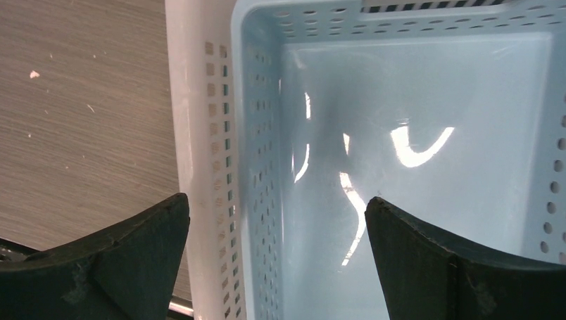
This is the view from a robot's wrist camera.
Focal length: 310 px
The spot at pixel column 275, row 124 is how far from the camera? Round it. Around 10 inches
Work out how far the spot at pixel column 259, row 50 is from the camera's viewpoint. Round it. Around 8 inches
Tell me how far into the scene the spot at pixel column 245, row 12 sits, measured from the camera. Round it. Around 6 inches
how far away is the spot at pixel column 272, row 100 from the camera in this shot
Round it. Around 9 inches
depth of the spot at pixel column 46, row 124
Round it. Around 12 inches
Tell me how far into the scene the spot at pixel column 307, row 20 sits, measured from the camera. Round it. Around 7 inches
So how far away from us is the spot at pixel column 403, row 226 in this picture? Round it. Around 4 inches
